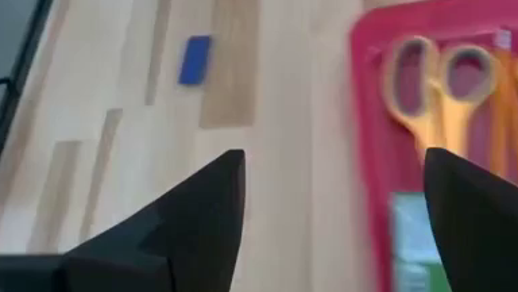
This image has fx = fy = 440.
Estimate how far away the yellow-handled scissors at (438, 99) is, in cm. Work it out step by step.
True size ~ 6.5 cm
Opposite edges: (381, 91), (477, 106)
Size in the image = sqrt((477 - 381)**2 + (106 - 91)**2) = 97 px
Depth = focal length * true size / size in the image = 440 * 6.5 / 97 = 29.5 cm
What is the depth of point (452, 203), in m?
0.086
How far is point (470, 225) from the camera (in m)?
0.080
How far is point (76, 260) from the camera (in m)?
0.040
